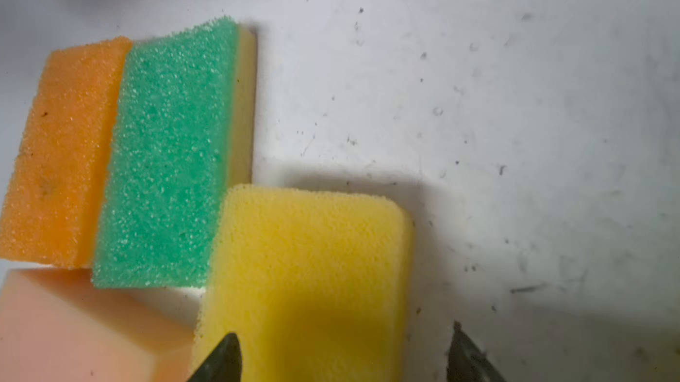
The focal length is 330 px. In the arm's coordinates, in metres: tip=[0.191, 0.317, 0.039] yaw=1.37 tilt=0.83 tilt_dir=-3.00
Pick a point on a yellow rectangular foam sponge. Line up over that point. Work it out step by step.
Yellow rectangular foam sponge: pixel (308, 259)
Where the gripper would land: (345, 345)
Error right in the picture: about -0.013 m
Error up in the picture: about 0.024 m
Picture right, in the arm's axes = (cos(yaw), sin(yaw)) = (cos(1.37), sin(1.37)) = (0.199, 0.980)
Picture up, in the arm's axes = (-sin(yaw), cos(yaw)) = (-0.980, 0.199)
Move = error right * picture right + error up * picture up = -0.013 * (0.199, 0.980) + 0.024 * (-0.980, 0.199) = (-0.026, -0.008) m
Goal = tip + move = (0.191, 0.317) + (-0.026, -0.008) = (0.165, 0.309) m
Length of the move = sqrt((-0.026)^2 + (-0.008)^2) = 0.027 m
Lined up before moving (within 0.02 m)? 0.027 >= 0.02, so no
